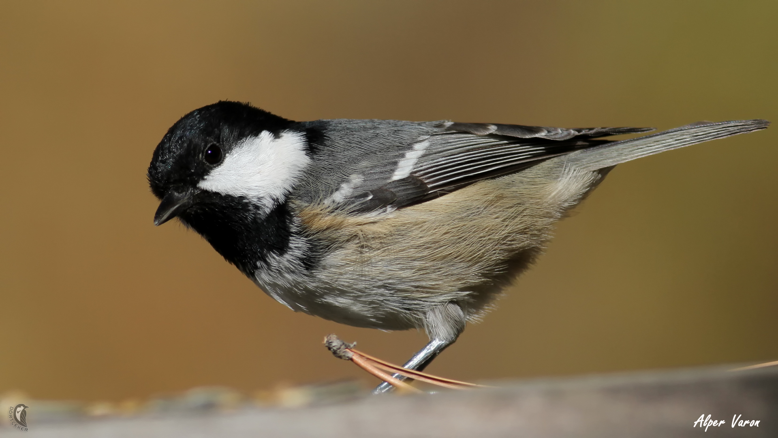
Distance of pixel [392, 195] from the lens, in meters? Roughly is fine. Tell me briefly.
The camera sees pixel [392, 195] at a depth of 0.14 m.
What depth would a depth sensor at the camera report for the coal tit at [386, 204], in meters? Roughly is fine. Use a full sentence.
From the viewpoint of this photo, the coal tit at [386, 204] is 0.14 m away.
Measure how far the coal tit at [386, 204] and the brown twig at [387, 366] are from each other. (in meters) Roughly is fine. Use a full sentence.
The distance of the coal tit at [386, 204] from the brown twig at [387, 366] is about 0.04 m.
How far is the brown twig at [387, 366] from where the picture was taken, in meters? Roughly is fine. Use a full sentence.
The camera's distance to the brown twig at [387, 366] comes out to 0.11 m.
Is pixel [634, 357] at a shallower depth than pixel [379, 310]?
no
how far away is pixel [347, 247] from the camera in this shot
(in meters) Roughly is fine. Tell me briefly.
The distance from the camera to pixel [347, 247] is 0.14 m.
